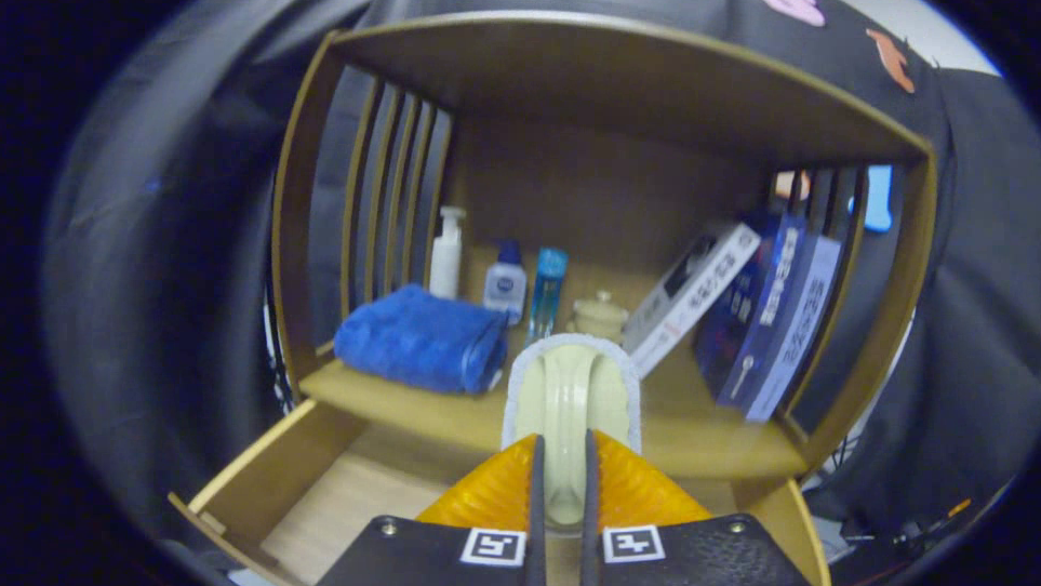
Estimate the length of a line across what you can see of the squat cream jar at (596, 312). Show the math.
Real span ≈ 7.9 cm
Endpoints: (572, 307), (626, 320)
Span in pixels = √((626 - 572)² + (320 - 307)²) = 56 px
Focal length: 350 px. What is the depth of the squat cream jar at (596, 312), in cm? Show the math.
Distance from the camera = focal length · real span / span in pixels = 350 · 7.9 / 56 = 49.4 cm
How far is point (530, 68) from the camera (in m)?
0.268
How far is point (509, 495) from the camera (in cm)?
9.1
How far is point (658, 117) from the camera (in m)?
0.371
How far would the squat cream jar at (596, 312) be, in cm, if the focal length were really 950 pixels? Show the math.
Distance from the camera = focal length · real span / span in pixels = 950 · 7.9 / 56 = 134.0 cm
